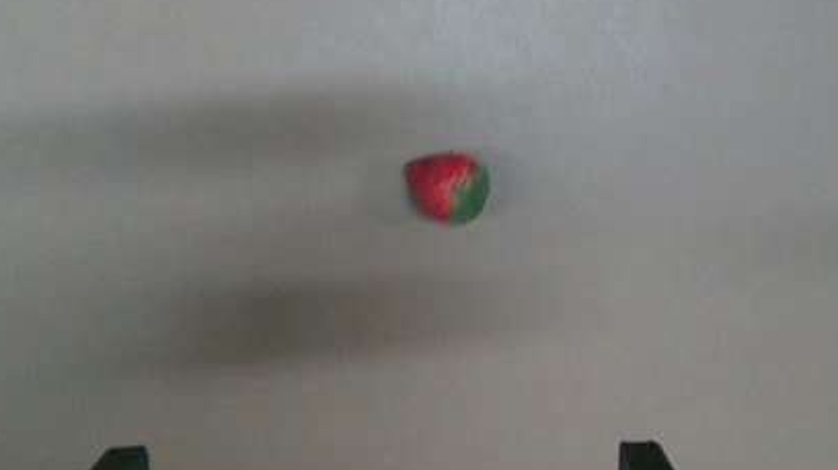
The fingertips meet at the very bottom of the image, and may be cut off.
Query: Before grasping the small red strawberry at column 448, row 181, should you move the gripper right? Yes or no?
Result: Yes.
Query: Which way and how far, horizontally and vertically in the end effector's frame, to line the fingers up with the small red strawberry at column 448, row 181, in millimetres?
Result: It's 17mm right and 33mm up.
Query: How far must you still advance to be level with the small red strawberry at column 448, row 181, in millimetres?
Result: About 185mm, forward only.
